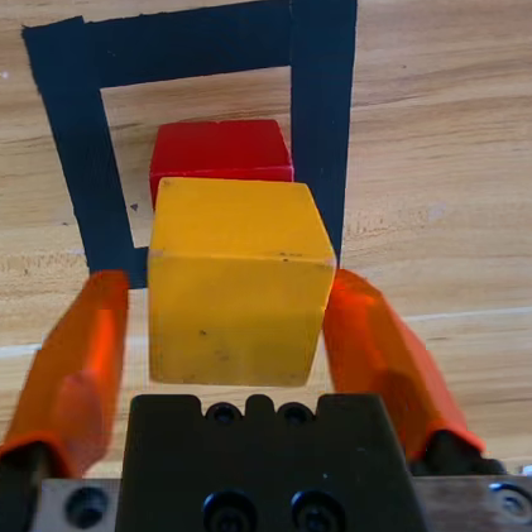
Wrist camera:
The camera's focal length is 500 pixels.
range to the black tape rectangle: 0.15m
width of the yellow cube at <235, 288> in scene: 0.04m
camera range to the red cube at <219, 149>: 0.15m
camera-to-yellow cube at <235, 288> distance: 0.11m
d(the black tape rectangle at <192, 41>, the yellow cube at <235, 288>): 0.09m
